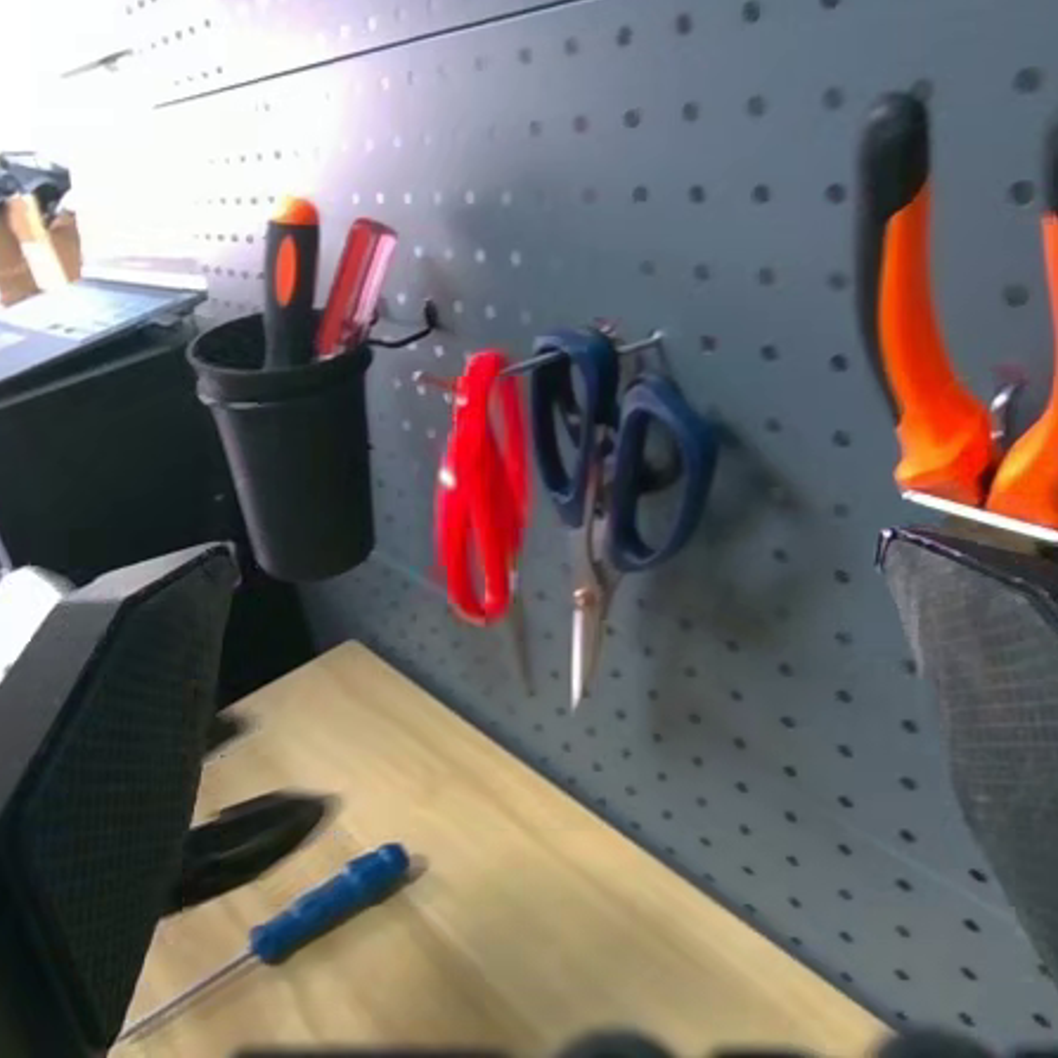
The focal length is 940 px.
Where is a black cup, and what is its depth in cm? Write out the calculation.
Pixel: (292, 424)
Edge pixels: (230, 465), (365, 420)
Span in the image = √((365 - 230)² + (465 - 420)²) = 142 px
Actual span ≈ 6.5 cm
Distance = focal length × actual span / span in the image = 940 × 6.5 / 142 = 43.0 cm
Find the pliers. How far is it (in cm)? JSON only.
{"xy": [1044, 488], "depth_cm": 19.9}
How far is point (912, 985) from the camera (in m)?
0.351
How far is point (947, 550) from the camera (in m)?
0.092
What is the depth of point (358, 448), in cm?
44.3
